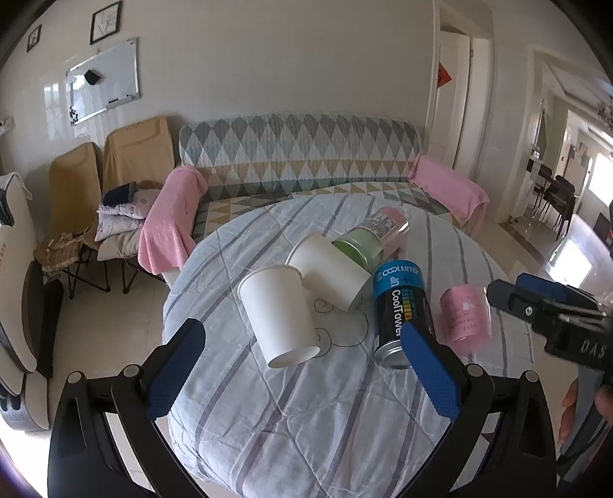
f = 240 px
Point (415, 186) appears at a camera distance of 141.5 cm.
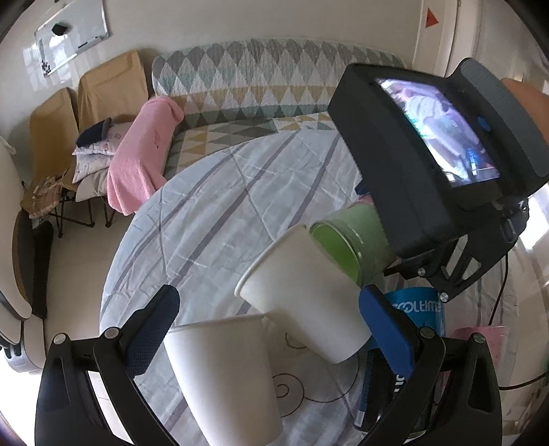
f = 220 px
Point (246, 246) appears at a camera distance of 20.3 cm.
